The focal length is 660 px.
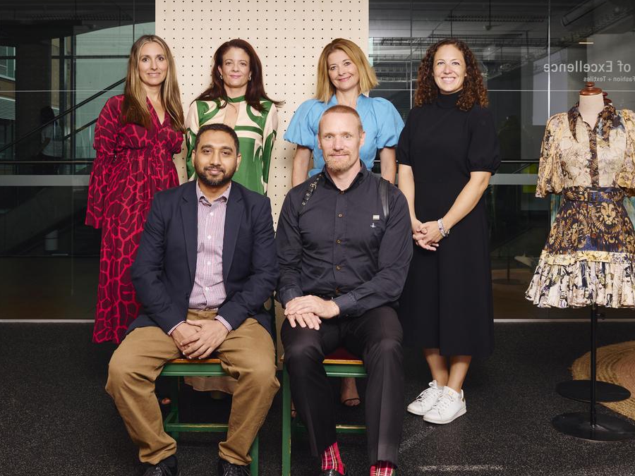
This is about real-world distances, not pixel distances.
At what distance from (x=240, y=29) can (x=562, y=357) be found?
3.01 metres

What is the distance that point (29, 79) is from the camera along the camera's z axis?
18.4 ft

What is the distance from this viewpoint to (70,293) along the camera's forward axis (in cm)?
588

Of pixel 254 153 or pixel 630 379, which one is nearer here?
pixel 254 153

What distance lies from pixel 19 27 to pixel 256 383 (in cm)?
461

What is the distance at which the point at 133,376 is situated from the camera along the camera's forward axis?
7.83 ft

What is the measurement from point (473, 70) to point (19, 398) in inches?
115

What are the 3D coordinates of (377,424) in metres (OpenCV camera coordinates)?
(0.21, 0.67, 2.37)

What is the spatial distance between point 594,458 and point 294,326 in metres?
1.40

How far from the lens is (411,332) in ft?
10.7

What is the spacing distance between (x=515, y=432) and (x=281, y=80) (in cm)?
227

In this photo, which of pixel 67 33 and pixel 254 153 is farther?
pixel 67 33

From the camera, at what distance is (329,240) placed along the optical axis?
9.02 feet

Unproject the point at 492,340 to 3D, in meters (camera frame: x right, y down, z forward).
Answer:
(0.85, 0.50, 3.27)

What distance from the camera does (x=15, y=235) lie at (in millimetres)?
5678

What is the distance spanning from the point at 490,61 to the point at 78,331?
164 inches

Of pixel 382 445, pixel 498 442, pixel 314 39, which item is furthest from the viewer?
pixel 314 39

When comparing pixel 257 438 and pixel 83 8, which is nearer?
pixel 257 438

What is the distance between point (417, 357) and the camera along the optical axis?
452 cm

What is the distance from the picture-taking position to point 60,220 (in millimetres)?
5782

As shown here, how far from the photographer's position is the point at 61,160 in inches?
225

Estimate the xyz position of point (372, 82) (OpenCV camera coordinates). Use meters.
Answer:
(0.28, -0.79, 3.37)

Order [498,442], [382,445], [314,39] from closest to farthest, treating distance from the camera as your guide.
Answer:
[382,445]
[498,442]
[314,39]
